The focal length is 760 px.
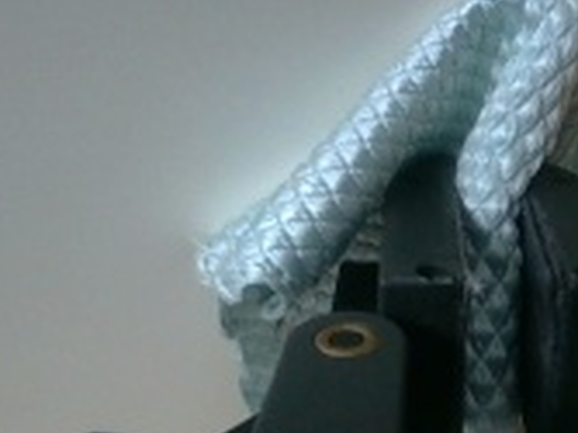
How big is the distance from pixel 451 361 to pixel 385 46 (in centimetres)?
4.4

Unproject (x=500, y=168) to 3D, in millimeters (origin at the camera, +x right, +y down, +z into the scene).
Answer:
(27, -6, 94)

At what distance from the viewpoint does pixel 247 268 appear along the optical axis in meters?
0.10

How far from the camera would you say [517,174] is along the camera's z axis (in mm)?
93

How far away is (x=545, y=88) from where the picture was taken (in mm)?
93

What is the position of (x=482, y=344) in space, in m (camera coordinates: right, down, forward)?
(0.023, 0.015, 0.088)

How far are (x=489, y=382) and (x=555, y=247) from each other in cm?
1.9

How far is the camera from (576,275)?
0.07 meters

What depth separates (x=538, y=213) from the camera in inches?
3.44

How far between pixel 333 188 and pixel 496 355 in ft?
0.10

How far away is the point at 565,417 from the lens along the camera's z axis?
0.08m

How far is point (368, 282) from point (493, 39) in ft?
0.12

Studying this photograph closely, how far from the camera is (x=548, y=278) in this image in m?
0.08

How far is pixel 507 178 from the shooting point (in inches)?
3.67

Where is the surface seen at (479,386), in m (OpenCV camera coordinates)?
(0.023, 0.020, 0.088)

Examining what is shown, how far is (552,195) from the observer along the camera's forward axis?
9.0 cm

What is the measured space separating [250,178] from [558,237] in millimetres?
49
